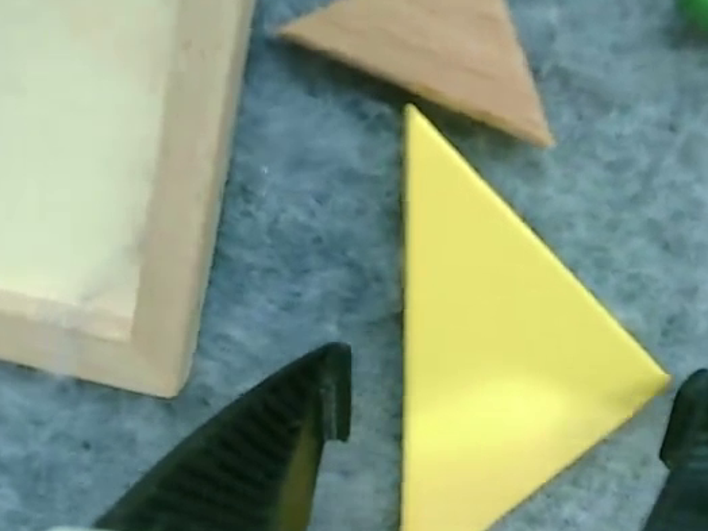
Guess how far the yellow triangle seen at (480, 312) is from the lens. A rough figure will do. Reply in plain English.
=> In camera coordinates, the yellow triangle seen at (480, 312) has a depth of 109 millimeters.
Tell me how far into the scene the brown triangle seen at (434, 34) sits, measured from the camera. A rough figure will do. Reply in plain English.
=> The estimated depth of the brown triangle seen at (434, 34) from the camera is 93 millimeters.
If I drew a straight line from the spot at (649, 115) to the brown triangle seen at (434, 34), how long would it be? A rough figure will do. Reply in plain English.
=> Taking depth into account, the spot at (649, 115) and the brown triangle seen at (434, 34) are 42 millimeters apart.
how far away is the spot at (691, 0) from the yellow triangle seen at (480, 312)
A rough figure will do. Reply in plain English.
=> The 3D distance between the yellow triangle seen at (480, 312) and the spot at (691, 0) comes to 61 millimeters.
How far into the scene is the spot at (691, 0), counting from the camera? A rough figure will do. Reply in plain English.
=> Judging by eye, the spot at (691, 0) is 92 millimeters from the camera.
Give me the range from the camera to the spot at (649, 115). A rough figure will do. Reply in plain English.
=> The camera is separated from the spot at (649, 115) by 104 millimeters.
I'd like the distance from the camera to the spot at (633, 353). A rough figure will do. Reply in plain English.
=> The estimated depth of the spot at (633, 353) from the camera is 111 millimeters.
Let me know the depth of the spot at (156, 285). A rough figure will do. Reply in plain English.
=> The scene depth at the spot at (156, 285) is 108 millimeters.
